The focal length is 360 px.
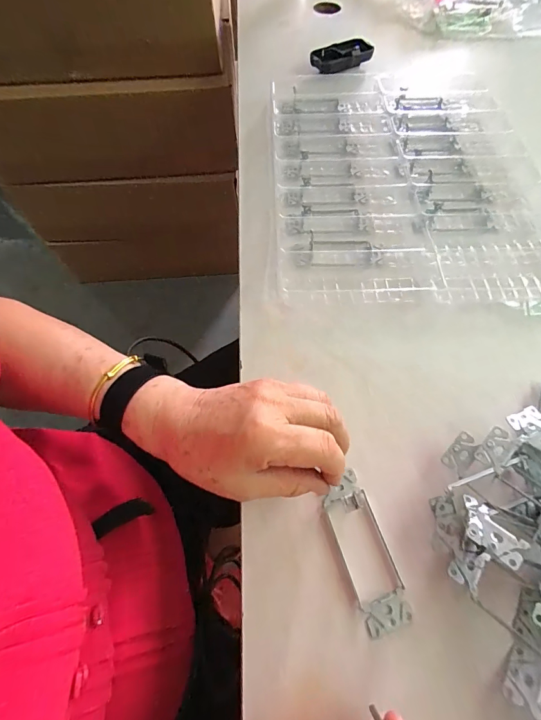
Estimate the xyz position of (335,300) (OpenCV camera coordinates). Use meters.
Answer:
(0.073, -0.068, 0.393)

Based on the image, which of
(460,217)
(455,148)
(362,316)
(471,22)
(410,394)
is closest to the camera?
(410,394)

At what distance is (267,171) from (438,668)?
0.477 metres

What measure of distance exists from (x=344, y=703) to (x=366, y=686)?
1.8 centimetres

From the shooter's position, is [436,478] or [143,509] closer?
[436,478]

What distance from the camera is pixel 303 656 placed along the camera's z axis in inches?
10.90

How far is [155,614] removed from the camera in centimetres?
33.7

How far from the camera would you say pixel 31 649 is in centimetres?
19.1

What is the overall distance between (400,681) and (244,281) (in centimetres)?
34.9

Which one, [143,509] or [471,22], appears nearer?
[143,509]

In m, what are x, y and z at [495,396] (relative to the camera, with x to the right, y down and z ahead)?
(0.210, 0.031, 0.339)

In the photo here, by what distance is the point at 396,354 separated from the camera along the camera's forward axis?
364mm

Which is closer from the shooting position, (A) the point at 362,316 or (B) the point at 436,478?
(B) the point at 436,478

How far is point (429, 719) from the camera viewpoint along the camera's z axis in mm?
257

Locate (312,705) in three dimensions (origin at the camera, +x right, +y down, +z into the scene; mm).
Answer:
(28, 223, 265)

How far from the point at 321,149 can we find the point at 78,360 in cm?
42.4

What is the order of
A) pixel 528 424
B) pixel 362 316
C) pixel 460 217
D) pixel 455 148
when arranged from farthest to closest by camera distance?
pixel 455 148 > pixel 460 217 > pixel 362 316 > pixel 528 424

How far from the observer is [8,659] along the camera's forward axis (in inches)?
7.17

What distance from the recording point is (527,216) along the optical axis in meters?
0.422

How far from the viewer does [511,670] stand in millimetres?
261

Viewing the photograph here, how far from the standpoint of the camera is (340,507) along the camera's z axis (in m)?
0.309

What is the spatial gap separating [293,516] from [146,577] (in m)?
0.146

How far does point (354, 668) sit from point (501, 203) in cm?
49.8
